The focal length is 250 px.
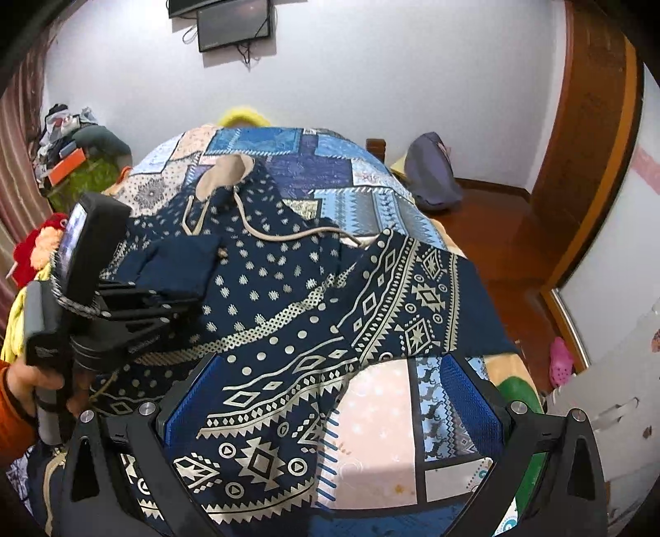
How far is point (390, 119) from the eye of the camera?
1.255 m

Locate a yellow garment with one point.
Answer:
(12, 326)

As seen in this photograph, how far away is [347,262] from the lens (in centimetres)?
27.8

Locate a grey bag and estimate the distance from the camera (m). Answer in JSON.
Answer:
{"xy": [429, 177], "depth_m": 1.259}

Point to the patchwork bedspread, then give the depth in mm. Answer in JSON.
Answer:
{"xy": [383, 417], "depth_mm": 170}

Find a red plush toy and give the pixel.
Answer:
(29, 246)

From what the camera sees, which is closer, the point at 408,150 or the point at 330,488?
the point at 330,488

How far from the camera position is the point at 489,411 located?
6.3cm

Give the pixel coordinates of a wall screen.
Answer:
(234, 24)

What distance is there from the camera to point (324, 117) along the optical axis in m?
1.241

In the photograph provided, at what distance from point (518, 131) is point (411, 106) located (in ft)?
2.838

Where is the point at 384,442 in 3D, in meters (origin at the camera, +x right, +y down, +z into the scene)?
(0.039, 0.120, 0.156)

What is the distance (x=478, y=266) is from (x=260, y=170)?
1.059m

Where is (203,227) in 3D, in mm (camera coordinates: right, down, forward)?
(-177, -71, 314)

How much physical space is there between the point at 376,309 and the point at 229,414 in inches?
6.27

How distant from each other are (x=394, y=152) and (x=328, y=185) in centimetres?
122.9

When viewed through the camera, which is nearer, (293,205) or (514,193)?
(293,205)

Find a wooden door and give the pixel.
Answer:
[594,144]

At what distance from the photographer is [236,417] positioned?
0.516 feet

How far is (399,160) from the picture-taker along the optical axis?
139.2cm

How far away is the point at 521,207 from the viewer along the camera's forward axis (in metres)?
1.477

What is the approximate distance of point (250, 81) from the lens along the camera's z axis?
1.036 metres
